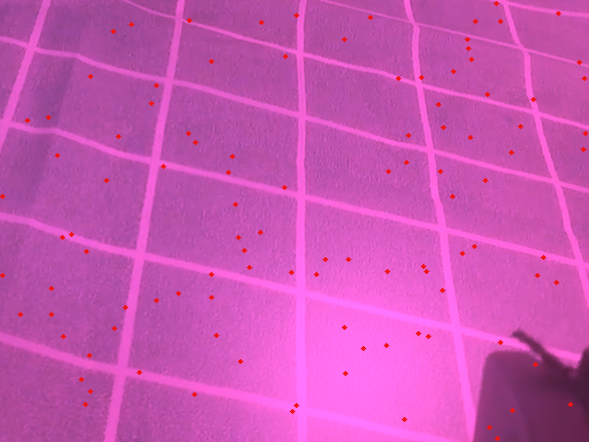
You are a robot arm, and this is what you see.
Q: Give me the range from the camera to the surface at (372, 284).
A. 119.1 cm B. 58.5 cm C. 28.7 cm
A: C
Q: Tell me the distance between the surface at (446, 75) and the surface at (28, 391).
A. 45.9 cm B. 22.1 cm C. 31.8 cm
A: B
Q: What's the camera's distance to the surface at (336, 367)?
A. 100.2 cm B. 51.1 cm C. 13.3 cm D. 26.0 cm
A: D
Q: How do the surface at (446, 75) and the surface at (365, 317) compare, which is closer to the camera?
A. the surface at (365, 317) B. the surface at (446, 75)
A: A
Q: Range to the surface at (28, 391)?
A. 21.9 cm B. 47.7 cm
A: A
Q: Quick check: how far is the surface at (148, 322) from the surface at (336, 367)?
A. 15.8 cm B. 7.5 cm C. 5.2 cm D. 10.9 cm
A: C
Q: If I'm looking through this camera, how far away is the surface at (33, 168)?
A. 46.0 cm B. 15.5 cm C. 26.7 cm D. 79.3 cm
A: C
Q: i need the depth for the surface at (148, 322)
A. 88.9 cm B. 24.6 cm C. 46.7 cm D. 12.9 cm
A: B
